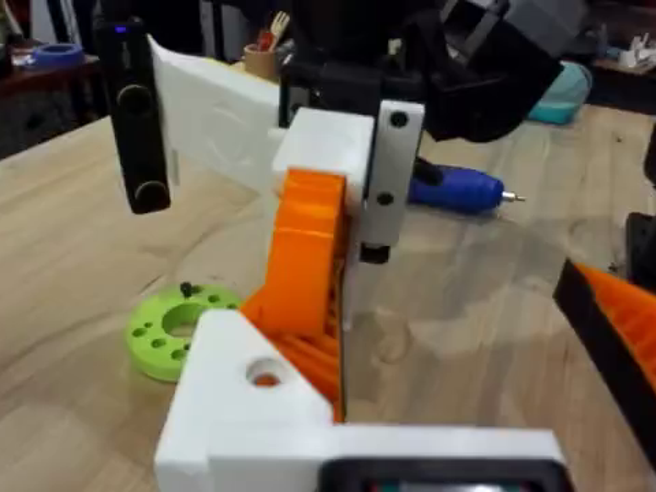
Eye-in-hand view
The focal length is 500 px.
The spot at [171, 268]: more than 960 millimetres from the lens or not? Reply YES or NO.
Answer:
NO
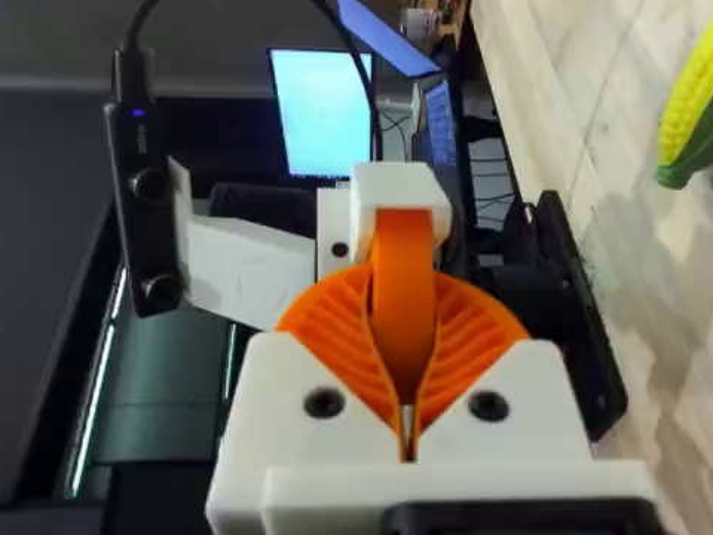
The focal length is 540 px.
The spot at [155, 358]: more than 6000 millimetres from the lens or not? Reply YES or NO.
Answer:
NO
